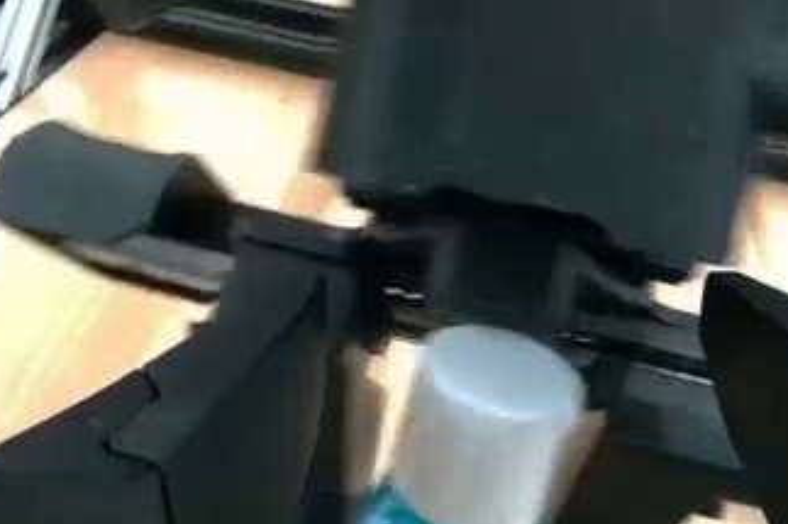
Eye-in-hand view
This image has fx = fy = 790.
[request] What's the spacing between the jaw tips and the blue bottle? Use inches.
[reply] 1.1 inches
